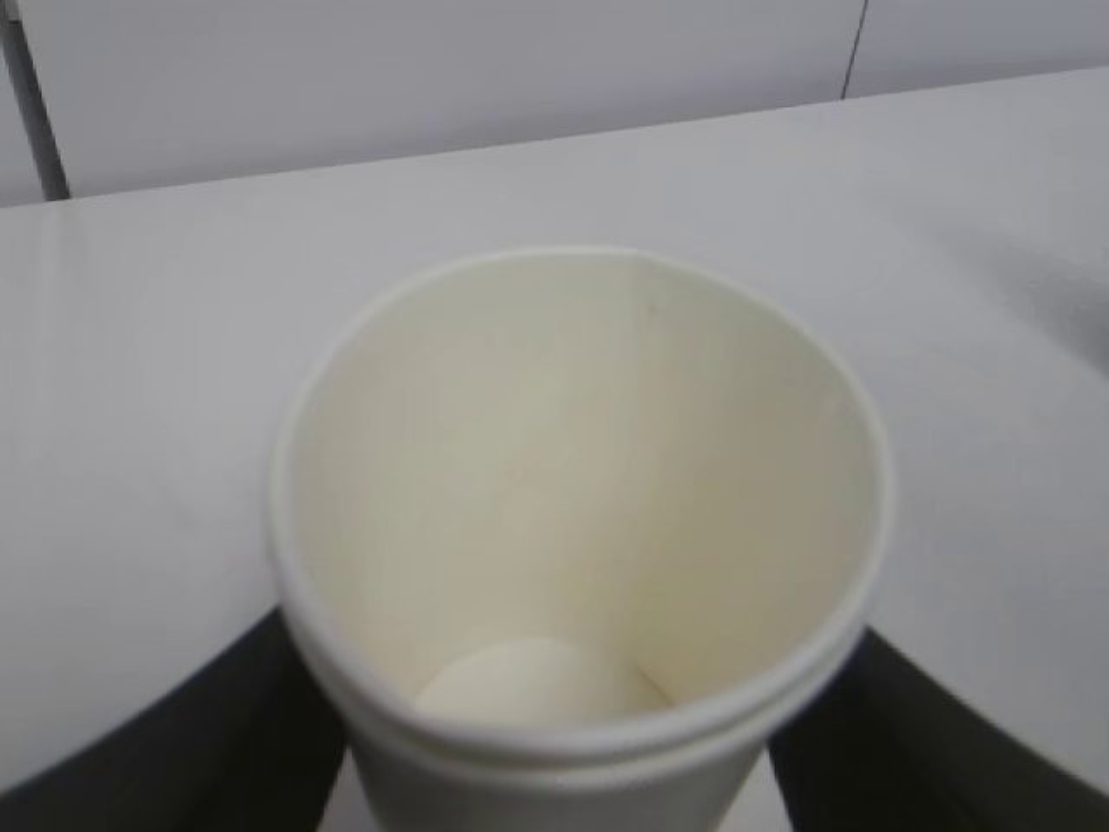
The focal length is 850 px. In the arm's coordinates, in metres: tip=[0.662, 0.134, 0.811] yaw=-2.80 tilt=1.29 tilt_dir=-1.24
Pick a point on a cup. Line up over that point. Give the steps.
Cup: pixel (583, 489)
Going straight down, the gripper lands at: (556, 775)
Error right in the image ~ 0.001 m
Error up in the image ~ 0.022 m
Image right, in the arm's axes = (cos(yaw), sin(yaw)) = (cos(-2.80), sin(-2.80)) = (-0.942, -0.335)
Image up, in the arm's axes = (-sin(yaw), cos(yaw)) = (0.335, -0.942)
Move = error right * image right + error up * image up = 0.001 * (-0.942, -0.335) + 0.022 * (0.335, -0.942) = (0.006, -0.021) m
Target = tip + move = (0.662, 0.134) + (0.006, -0.021) = (0.668, 0.113) m
Length of the move = sqrt(0.006**2 + (-0.021)**2) = 0.022 m
Already lined up (within 0.02 m)? 0.022 >= 0.02, so no
